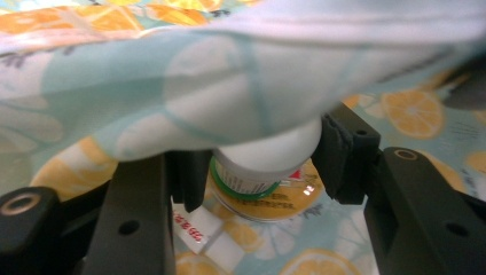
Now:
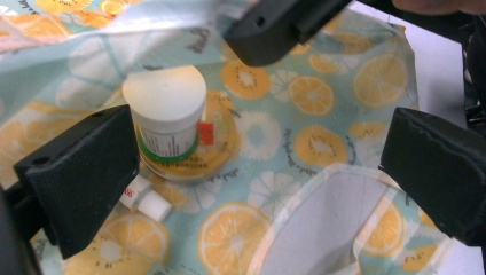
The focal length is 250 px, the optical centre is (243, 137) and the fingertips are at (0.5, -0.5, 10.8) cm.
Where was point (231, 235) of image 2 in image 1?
out of view
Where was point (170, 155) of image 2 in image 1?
[251, 192]
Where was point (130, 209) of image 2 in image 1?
[195, 253]
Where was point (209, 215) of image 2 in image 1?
[287, 265]
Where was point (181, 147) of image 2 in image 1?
[267, 186]
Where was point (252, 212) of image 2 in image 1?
[341, 265]
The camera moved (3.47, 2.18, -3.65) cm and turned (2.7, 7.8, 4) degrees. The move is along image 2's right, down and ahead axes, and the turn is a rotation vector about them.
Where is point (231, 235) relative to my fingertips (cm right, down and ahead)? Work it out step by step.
Same point in image 1: out of view, so can't triangulate
Estimated depth: about 17.0 cm
Right of the camera = (x - centre x) * depth / focal length = (231 - 243) * 17.0 / 250 = -0.8 cm
Down from the camera = (y - centre y) * depth / focal length = (235 - 137) * 17.0 / 250 = 6.7 cm
Offset = (right, down, depth) - fingertips = (-0.8, 6.7, 17.0) - (0.5, -0.5, 10.8) = (-1.3, 7.2, 6.2) cm
If I closed now, would that point be between the fingertips? no
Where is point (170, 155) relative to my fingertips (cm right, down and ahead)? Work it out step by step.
Same point in image 1: (251, 192)
Lens distortion: small
Without the rotation = (251, 192) rotated by (-2.7, -7.8, -4) degrees = (221, 205)
Shift in x = 221 - 170 = 51 px
Pixels from centre = 221 - 243 = -22 px
Depth = (focal length * move right - pixels from centre * move ahead) / shift = (250 * 3.47 - (-22) * (-3.65)) / 51 = (867.5 - 80.3) / 51 = 787.2 / 51 = 15.4 cm
Right of the camera = (x - centre x) * depth / focal length = (170 - 243) * 15.4 / 250 = -4.5 cm
Down from the camera = (y - centre y) * depth / focal length = (155 - 137) * 15.4 / 250 = 1.1 cm
Offset = (right, down, depth) - fingertips = (-4.5, 1.1, 15.4) - (0.5, -0.5, 10.8) = (-5.0, 1.6, 4.6) cm
If I closed now, would that point be between the fingertips? no
